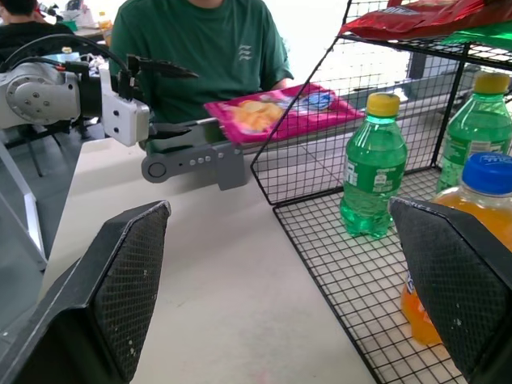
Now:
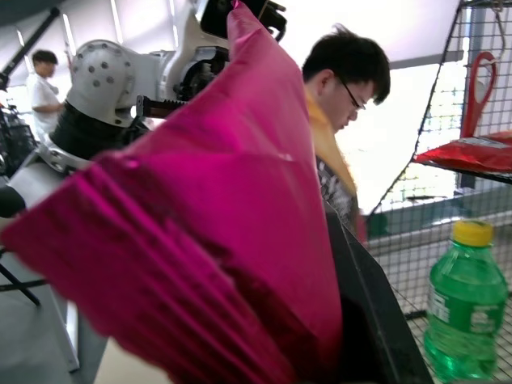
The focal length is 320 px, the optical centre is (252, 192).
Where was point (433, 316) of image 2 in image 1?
[346, 182]
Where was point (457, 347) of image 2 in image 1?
[363, 207]
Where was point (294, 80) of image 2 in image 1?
moved
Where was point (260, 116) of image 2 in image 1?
moved
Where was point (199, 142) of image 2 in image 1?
moved
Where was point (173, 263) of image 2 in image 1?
moved
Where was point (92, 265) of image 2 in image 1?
on the gripper
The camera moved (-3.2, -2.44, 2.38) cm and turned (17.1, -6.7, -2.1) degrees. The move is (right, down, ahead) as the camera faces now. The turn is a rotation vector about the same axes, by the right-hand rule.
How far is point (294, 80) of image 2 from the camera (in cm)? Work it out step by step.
Match in image 1: it moved, so can't triangulate
Estimated depth ≈ 8.0 cm
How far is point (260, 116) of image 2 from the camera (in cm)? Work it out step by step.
Match in image 1: it moved, so can't triangulate
Estimated depth ≈ 6.3 cm
